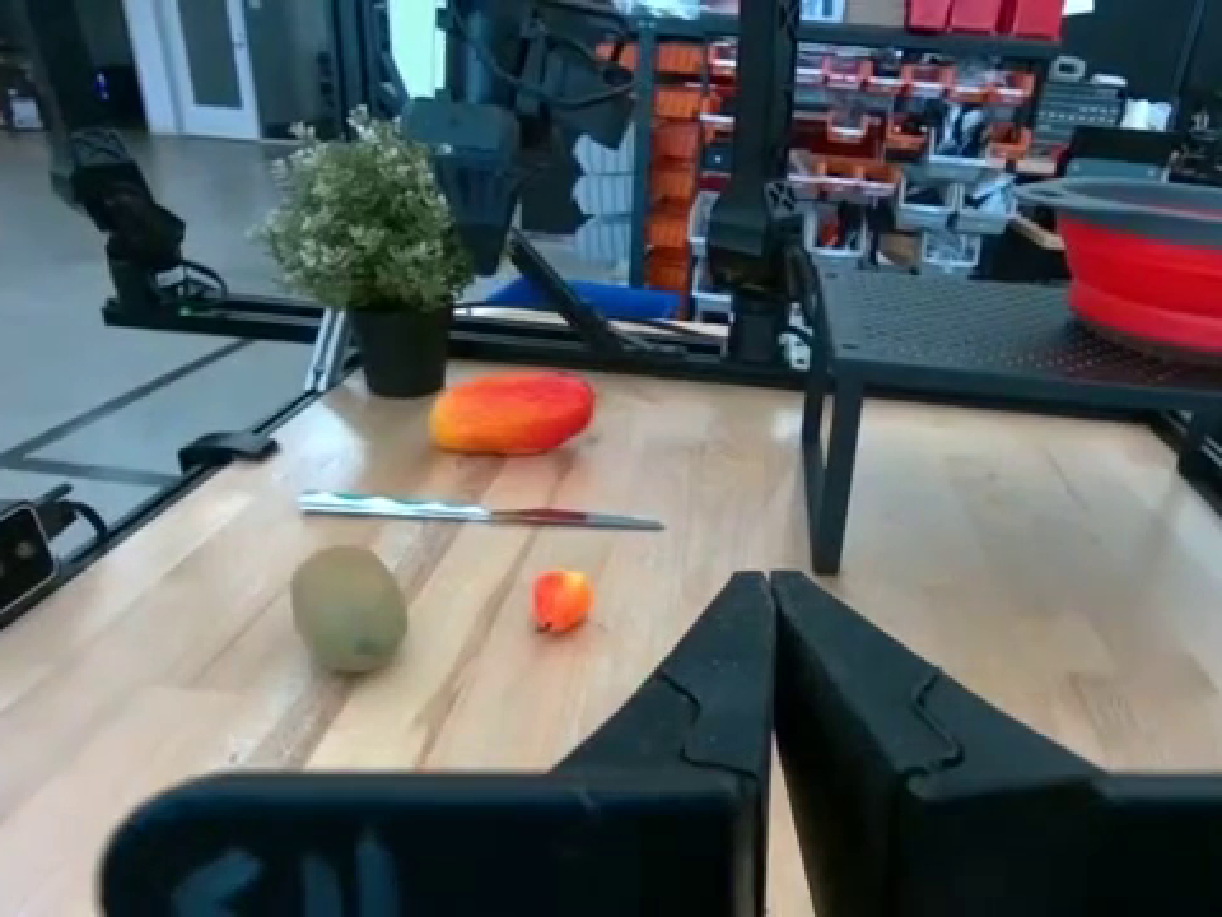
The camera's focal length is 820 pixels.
Suppose the arm on whichever side of the frame is closer handles the knife at 319,500. Is that the right-side arm? Answer: no
Which wording, closer to or farther from, turns 'the brown-green kiwi at 350,607 is ___ the lens than the long red-orange fruit at 512,411' into a correct statement? Answer: closer to
To tow the brown-green kiwi at 350,607 further from the centre of the photo, which side of it should the rope be tied to, right or left? Answer: left
Starting above the long red-orange fruit at 512,411, does the gripper need to move right in the image to reach the knife at 319,500? Answer: no
Which side of the photo, bottom or top, should a crop start from so that the brown-green kiwi at 350,607 disappears before the long red-orange fruit at 512,411? Answer: bottom
